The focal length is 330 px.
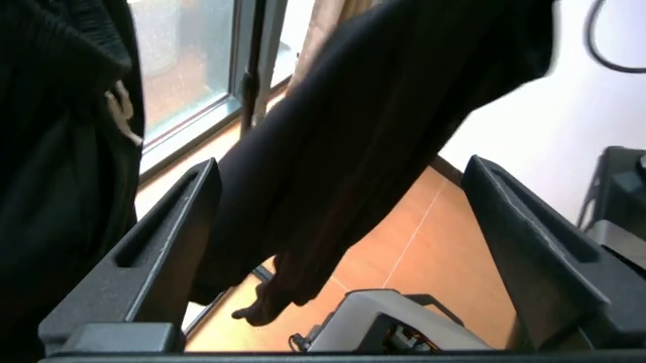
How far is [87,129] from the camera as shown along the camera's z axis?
8.00 inches

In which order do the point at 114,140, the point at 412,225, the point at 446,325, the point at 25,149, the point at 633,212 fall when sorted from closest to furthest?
the point at 25,149 < the point at 114,140 < the point at 633,212 < the point at 446,325 < the point at 412,225

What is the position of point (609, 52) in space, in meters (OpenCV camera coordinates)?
(0.955, -0.416, 1.061)

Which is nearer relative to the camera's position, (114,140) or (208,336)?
(114,140)

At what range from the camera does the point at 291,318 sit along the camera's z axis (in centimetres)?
113.3

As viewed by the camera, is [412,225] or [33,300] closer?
[33,300]

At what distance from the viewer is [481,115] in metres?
1.433

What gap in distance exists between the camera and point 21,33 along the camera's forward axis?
0.163 metres

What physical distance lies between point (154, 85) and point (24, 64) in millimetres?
1124

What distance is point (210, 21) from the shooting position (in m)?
1.160

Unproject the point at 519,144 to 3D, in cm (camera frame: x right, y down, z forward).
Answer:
(86.9, -15.1, 140.4)

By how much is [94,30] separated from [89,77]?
0.362 feet

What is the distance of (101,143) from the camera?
214 millimetres

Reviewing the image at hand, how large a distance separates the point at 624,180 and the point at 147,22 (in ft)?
3.953

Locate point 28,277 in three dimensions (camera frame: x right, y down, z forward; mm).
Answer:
(-149, 51, 165)

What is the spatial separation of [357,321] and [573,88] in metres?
1.126

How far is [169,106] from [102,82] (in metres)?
1.184

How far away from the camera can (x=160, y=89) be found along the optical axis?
1.195 m

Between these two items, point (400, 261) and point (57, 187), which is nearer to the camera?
point (57, 187)

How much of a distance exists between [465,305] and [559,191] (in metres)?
0.658

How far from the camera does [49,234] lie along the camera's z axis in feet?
0.564

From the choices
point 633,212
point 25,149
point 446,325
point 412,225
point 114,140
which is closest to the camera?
point 25,149

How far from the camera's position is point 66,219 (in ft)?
0.590
